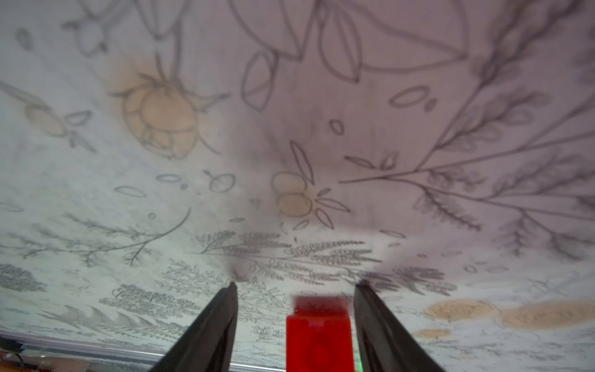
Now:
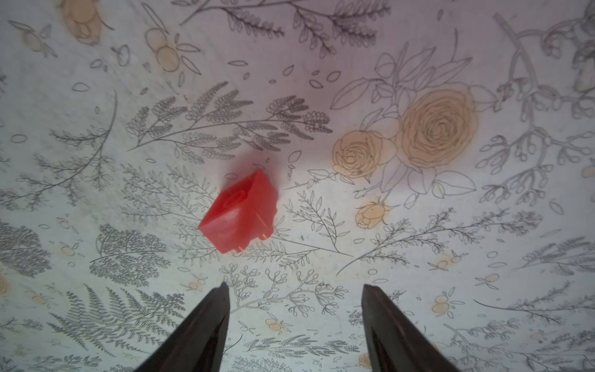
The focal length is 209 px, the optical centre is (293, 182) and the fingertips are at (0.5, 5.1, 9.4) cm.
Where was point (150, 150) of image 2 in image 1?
[218, 259]
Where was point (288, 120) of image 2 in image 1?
[410, 280]
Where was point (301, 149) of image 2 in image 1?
[404, 296]
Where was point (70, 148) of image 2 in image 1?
[95, 232]
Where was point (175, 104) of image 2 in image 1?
[276, 239]
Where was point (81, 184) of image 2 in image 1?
[104, 258]
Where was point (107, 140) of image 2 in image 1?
[157, 240]
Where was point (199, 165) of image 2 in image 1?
[275, 280]
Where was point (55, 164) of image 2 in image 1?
[67, 238]
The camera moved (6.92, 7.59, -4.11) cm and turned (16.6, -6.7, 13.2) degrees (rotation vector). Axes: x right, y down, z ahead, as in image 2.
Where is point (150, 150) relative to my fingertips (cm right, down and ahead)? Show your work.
Same point in image 1: (218, 259)
Lens distortion: small
Corrected for the turn = (218, 259) rotated by (-16.6, 6.7, -13.2) degrees = (263, 350)
Parallax in y = 350 - 150 = 200 px
Pixels from centre = 350 - 182 = 168 px
Depth = (focal length * move down - pixels from centre * move ahead) / parallax = (209 * 7.59 - 168 * (-4.11)) / 200 = (1586.31 - (-690.48)) / 200 = 2276.79 / 200 = 11.4 cm
Right of the camera = (x - centre x) * depth / focal length = (150 - 293) * 11.4 / 209 = -7.8 cm
Down from the camera = (y - centre y) * depth / focal length = (150 - 182) * 11.4 / 209 = -1.7 cm
From the fingertips = (right, down, depth) - fingertips = (-7.8, -1.7, 11.4) - (0.5, 5.1, 9.4) = (-8.3, -6.8, 2.0) cm
Would closing now pinch that exact spot? no
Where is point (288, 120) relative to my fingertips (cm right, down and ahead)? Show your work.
Same point in image 1: (410, 280)
Lens distortion: small
Corrected for the turn = (410, 280) rotated by (-16.6, 6.7, -13.2) degrees = (507, 338)
Parallax in x = 507 - 288 = 219 px
Pixels from centre = 507 - 293 = 214 px
Depth = (focal length * move right - pixels from centre * move ahead) / parallax = (209 * 6.92 - 214 * (-4.11)) / 219 = (1446.28 - (-879.54)) / 219 = 2325.82 / 219 = 10.6 cm
Right of the camera: about -0.3 cm
Down from the camera: about -2.9 cm
From the fingertips = (right, down, depth) - fingertips = (-0.3, -2.9, 10.6) - (0.5, 5.1, 9.4) = (-0.8, -8.0, 1.2) cm
Would closing now pinch that exact spot? no
